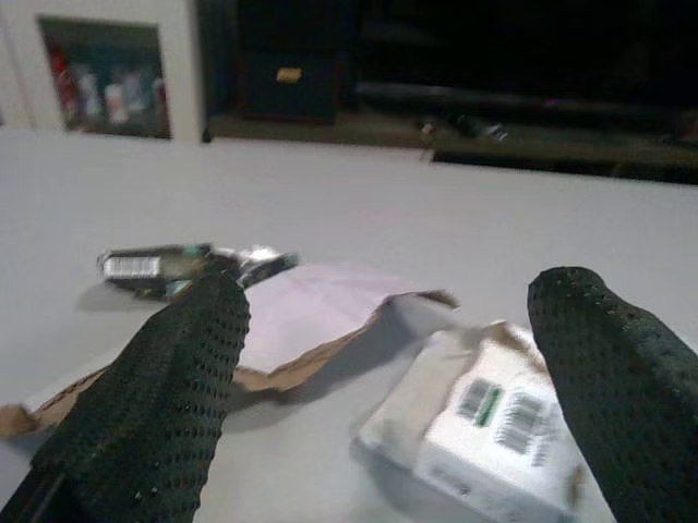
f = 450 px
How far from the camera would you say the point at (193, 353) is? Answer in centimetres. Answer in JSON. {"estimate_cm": 7.1}
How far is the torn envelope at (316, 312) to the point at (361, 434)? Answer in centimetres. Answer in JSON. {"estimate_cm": 7.0}
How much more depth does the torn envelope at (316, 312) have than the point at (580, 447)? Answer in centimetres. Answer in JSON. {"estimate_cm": 16.6}
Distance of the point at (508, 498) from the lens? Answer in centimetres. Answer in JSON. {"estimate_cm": 16.7}
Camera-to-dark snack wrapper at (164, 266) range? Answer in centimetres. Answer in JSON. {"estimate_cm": 28.0}
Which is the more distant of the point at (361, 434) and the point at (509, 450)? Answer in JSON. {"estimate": "point at (361, 434)"}
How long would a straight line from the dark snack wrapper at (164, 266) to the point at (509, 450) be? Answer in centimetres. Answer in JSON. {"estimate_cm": 22.3}
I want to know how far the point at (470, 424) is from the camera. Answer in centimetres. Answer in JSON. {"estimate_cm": 18.5}
